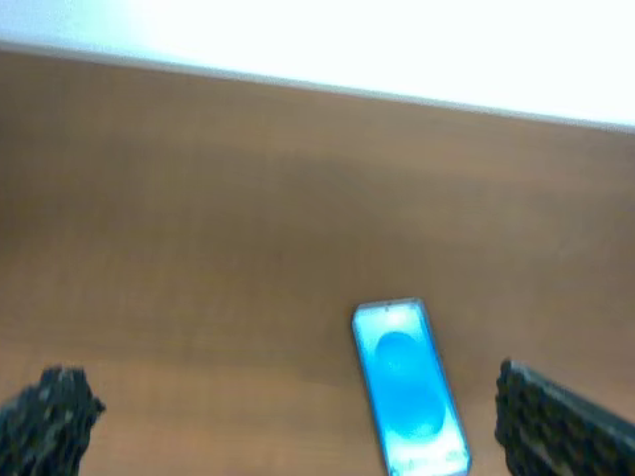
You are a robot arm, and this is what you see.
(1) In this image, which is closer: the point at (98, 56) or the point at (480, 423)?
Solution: point at (480, 423)
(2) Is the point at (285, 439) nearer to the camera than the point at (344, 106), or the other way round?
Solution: point at (285, 439)
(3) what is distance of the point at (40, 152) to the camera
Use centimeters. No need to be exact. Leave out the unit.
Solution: 49
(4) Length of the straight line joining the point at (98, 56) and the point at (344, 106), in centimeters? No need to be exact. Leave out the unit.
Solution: 35
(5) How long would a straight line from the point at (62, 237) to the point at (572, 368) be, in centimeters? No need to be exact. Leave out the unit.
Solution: 55
